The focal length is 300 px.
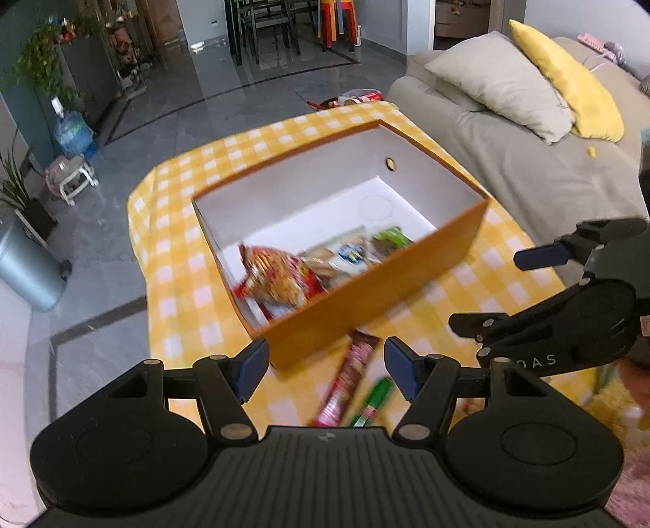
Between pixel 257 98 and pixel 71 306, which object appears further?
pixel 257 98

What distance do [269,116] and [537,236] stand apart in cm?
149.8

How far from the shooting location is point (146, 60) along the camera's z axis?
3180mm

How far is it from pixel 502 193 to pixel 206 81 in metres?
2.54

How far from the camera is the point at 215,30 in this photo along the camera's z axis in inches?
121.50

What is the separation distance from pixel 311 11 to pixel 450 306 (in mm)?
3421

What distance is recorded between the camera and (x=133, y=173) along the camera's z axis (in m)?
1.36

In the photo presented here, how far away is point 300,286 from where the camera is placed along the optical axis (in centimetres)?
32.2

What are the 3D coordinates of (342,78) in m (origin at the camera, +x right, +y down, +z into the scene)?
(0.110, -1.350, 1.816)

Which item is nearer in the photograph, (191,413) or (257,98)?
(191,413)

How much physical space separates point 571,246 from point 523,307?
0.23m

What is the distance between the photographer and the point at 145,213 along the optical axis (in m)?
0.59

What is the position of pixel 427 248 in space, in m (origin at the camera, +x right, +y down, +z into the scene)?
(0.100, -0.023, 0.291)

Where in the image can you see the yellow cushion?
(569, 81)

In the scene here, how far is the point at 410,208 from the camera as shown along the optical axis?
452mm

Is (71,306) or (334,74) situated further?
(334,74)

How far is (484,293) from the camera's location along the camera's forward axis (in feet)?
1.19

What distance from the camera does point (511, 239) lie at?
406 mm
